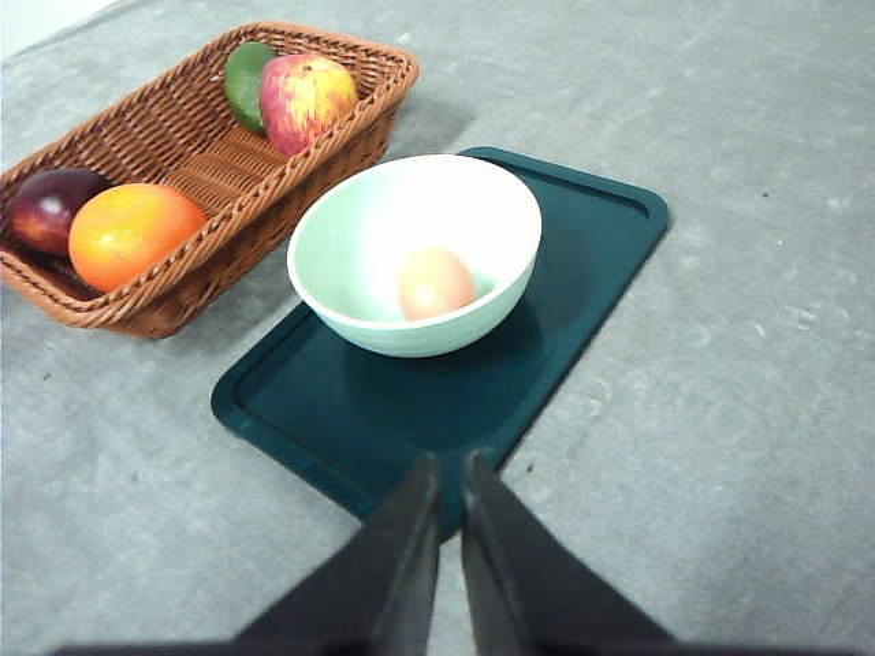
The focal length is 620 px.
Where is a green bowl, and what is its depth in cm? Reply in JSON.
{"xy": [486, 205], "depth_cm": 35.7}
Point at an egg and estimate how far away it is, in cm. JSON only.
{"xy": [435, 283], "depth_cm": 33.5}
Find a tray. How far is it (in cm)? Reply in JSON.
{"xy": [602, 220], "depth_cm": 39.2}
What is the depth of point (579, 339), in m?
0.33
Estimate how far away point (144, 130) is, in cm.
46.5
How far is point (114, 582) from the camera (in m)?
0.29
